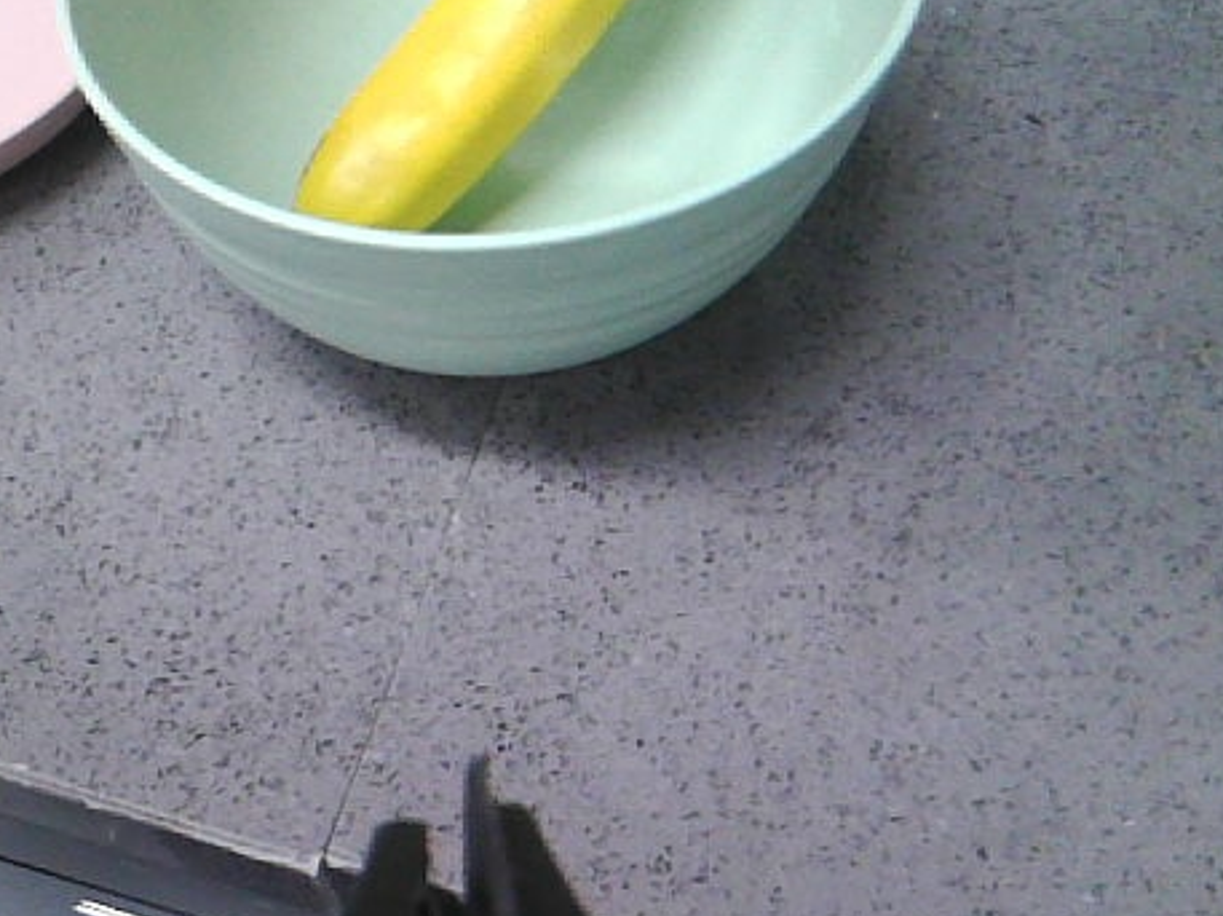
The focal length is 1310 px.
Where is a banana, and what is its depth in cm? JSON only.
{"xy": [469, 84], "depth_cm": 33.5}
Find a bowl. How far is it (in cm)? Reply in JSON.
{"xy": [496, 245], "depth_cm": 25.0}
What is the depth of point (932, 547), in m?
0.321
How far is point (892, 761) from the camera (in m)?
0.296
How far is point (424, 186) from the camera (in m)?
0.337
